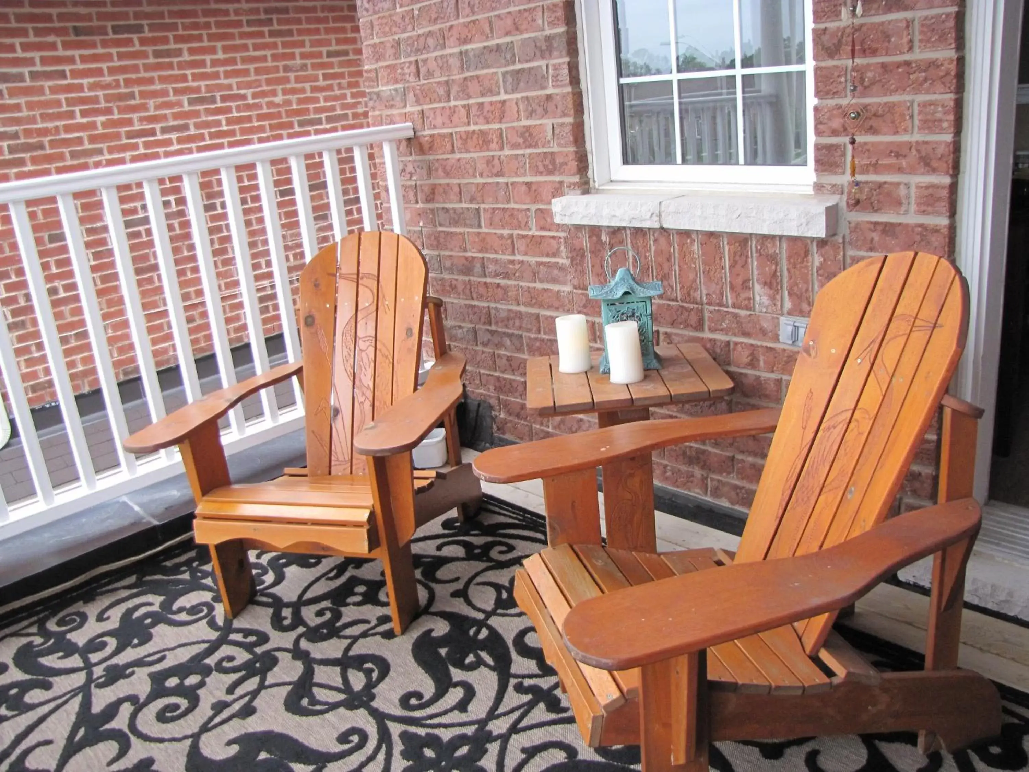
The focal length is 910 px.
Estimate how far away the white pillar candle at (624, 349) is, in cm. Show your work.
Endpoints: (621, 321), (628, 384)
Real span ≈ 16.2 cm
Apparent span = √((628 - 621)² + (384 - 321)²) = 63 px
Distance from the camera = focal length × real span / apparent span = 910 × 16.2 / 63 = 234.0 cm
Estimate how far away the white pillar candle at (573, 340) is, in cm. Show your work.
Endpoints: (571, 314), (575, 373)
Real span ≈ 16.1 cm
Apparent span = √((575 - 571)² + (373 - 314)²) = 59 px
Distance from the camera = focal length × real span / apparent span = 910 × 16.1 / 59 = 248.3 cm
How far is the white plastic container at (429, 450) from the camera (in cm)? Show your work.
Endpoints: (436, 427), (435, 468)
Real span ≈ 14.4 cm
Apparent span = √((436 - 435)² + (468 - 427)²) = 41 px
Distance from the camera = focal length × real span / apparent span = 910 × 14.4 / 41 = 319.6 cm
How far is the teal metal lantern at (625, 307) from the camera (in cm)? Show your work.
Endpoints: (636, 253), (644, 369)
Real span ≈ 30.5 cm
Apparent span = √((644 - 636)² + (369 - 253)²) = 116 px
Distance from the camera = focal length × real span / apparent span = 910 × 30.5 / 116 = 239.3 cm
